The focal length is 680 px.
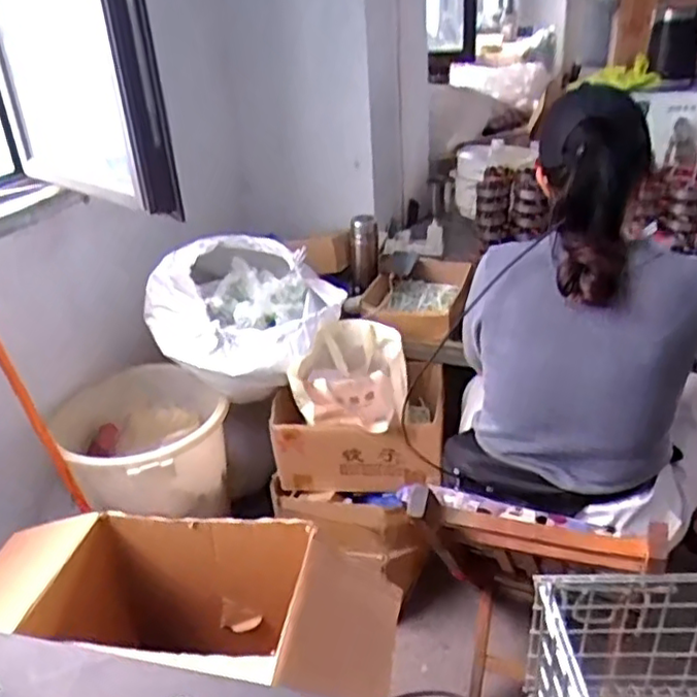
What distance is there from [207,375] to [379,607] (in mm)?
642

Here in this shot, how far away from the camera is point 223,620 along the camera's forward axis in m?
1.26

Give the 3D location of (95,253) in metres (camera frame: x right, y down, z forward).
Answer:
(-0.619, -0.233, 1.670)

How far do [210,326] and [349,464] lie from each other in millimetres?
426

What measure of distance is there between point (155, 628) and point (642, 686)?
0.83m

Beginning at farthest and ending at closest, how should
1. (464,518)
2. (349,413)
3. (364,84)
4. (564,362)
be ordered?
(364,84)
(349,413)
(564,362)
(464,518)

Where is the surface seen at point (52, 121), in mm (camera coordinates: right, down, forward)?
(-604, -463, 1391)

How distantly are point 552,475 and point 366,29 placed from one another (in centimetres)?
150.6

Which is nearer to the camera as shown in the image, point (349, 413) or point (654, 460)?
point (654, 460)

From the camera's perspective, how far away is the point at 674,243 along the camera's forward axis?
1597mm

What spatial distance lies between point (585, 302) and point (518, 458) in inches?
11.41

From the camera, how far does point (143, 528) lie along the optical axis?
1.20 meters

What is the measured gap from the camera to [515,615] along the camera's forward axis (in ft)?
4.91

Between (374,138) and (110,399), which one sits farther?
(374,138)

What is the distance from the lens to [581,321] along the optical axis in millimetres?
1012

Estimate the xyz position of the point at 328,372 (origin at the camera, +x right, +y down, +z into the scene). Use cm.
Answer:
(-4.5, 5.4, 153.4)

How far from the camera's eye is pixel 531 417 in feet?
3.62

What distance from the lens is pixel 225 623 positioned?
1.26 meters

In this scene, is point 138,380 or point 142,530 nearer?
point 142,530

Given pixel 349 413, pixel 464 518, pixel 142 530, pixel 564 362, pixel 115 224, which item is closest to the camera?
pixel 464 518

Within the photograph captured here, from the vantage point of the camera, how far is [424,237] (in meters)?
2.02

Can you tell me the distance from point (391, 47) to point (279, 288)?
40.16 inches

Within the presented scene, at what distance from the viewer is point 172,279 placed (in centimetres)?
157.0
